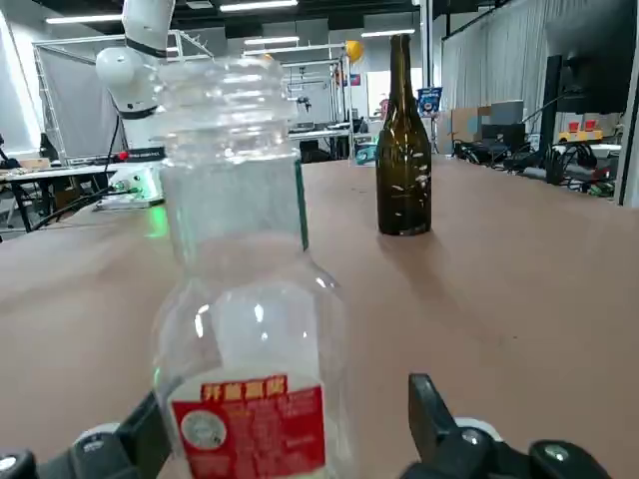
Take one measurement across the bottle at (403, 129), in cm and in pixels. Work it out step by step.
Physical size ≈ 29.1 cm
Opposite edges: (403, 35), (403, 235)
Size in the image = 235 - 35 = 200 px
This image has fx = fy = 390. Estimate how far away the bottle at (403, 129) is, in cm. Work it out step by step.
Distance = focal length × physical size / size in the image = 390 × 29.1 / 200 = 56.7 cm
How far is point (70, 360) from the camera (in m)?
0.340
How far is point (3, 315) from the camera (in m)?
0.442
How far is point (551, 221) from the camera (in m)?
0.615
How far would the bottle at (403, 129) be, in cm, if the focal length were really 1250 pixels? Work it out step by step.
Distance = focal length × physical size / size in the image = 1250 × 29.1 / 200 = 181.9 cm
